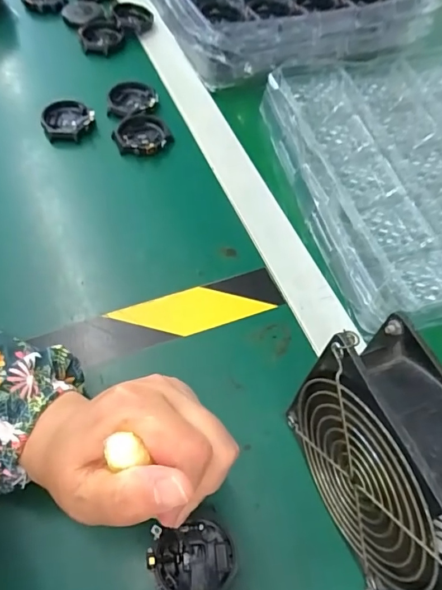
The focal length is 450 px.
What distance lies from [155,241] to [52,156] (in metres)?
0.151

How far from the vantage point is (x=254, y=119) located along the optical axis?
0.580 m

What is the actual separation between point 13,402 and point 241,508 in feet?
0.497

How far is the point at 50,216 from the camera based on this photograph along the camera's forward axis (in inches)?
16.07

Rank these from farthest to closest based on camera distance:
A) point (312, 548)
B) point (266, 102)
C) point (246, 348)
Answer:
point (266, 102), point (246, 348), point (312, 548)

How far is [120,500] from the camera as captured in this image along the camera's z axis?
0.158 m

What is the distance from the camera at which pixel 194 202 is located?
16.60 inches

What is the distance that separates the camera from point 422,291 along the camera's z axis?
13.22 inches

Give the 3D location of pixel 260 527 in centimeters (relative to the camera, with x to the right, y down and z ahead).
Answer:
(2.4, 14.6, 26.7)

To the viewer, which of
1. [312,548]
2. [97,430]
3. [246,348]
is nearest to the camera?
[97,430]

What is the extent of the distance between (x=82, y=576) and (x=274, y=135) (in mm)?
429

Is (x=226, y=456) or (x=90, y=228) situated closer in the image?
(x=226, y=456)

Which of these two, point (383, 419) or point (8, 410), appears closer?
point (383, 419)

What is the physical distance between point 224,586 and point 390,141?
413 mm

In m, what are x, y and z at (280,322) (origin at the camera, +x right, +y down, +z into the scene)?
(0.046, 0.023, 0.352)

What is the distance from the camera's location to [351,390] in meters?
0.209

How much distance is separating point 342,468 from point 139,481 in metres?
0.126

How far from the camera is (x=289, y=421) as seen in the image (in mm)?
298

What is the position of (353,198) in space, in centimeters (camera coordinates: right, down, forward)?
(11.6, -8.2, 40.5)

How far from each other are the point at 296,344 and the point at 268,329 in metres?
0.025

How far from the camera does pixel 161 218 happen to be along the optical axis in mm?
410

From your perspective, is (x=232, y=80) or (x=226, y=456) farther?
(x=232, y=80)

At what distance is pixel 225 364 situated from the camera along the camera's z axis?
326 millimetres
